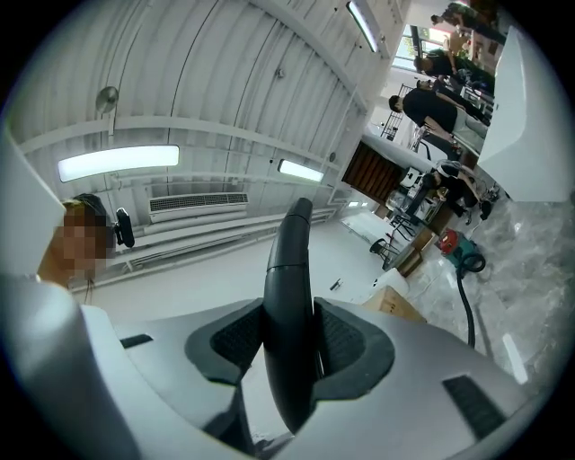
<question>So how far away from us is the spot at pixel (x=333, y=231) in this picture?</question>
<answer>4.01 m</answer>
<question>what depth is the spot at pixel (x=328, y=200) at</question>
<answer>3.65 m</answer>
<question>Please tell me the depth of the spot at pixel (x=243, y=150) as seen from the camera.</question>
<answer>1.58 m</answer>
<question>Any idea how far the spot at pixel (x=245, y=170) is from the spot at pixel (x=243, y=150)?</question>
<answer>0.29 m</answer>
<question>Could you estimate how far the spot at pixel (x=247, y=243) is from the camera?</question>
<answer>2.25 m</answer>
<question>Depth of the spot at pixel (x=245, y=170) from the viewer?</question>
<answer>1.80 m</answer>
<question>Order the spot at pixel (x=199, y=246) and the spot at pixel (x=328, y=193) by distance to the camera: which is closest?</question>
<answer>the spot at pixel (x=199, y=246)</answer>
